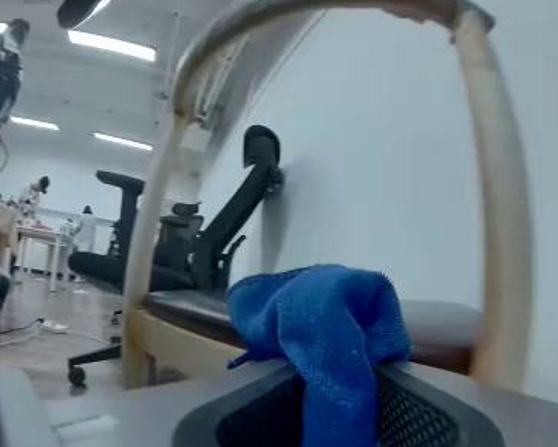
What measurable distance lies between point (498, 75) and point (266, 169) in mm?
897

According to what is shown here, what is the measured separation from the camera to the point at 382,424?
0.073 m

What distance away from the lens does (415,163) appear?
0.487 meters

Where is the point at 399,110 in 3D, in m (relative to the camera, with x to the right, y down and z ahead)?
(0.321, -0.328, 0.566)

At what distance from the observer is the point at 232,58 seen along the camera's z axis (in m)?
2.497

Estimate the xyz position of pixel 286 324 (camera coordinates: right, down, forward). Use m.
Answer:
(0.002, 0.042, 0.093)

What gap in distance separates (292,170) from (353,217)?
0.542 meters

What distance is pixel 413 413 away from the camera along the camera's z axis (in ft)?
0.187

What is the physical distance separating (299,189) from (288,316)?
94.2 cm

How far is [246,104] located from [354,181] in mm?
2550

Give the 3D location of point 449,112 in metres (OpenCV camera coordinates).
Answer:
(0.372, -0.270, 0.418)

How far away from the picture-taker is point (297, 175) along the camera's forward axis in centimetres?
106.1

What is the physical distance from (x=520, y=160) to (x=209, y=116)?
4.487 meters

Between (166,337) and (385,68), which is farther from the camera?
(385,68)

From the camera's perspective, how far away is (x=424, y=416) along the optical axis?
0.052 meters

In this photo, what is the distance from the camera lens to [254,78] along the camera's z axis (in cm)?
279.4

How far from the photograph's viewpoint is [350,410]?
0.074 m

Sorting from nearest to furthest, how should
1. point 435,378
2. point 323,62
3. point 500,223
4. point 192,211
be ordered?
point 435,378
point 500,223
point 323,62
point 192,211

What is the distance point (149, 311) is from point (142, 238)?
84 mm

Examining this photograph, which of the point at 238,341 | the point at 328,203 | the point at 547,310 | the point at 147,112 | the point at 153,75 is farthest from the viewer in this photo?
the point at 147,112

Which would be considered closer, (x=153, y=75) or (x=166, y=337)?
(x=166, y=337)

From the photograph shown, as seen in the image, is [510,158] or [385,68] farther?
[385,68]

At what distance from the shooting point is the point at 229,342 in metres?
0.160
